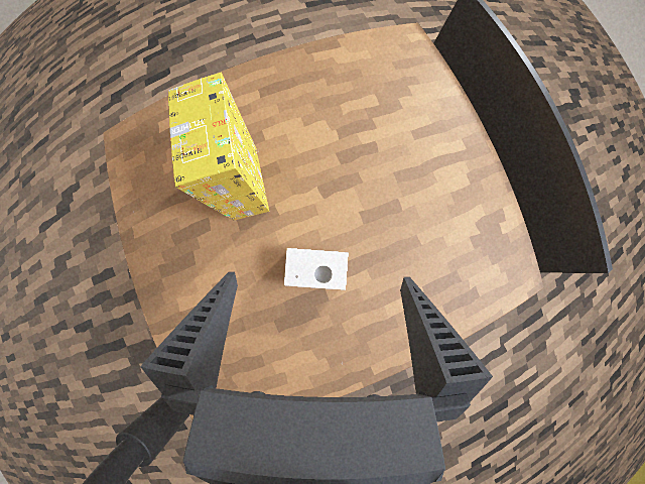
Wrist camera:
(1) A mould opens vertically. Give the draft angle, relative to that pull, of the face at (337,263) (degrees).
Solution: 90 deg
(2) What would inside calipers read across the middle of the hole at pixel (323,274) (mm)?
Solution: 25mm
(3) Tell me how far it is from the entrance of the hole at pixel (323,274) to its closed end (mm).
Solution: 22mm
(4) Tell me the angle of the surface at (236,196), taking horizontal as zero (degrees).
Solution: 90 deg
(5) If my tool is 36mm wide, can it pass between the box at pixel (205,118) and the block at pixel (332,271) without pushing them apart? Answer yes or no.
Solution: yes
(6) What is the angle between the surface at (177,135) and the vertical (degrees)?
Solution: 90 deg
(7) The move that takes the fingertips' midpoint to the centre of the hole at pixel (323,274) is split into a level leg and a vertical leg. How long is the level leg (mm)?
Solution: 14mm
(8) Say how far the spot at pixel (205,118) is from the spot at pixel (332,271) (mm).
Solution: 259mm
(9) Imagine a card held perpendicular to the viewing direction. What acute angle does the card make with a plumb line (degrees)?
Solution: 85 deg
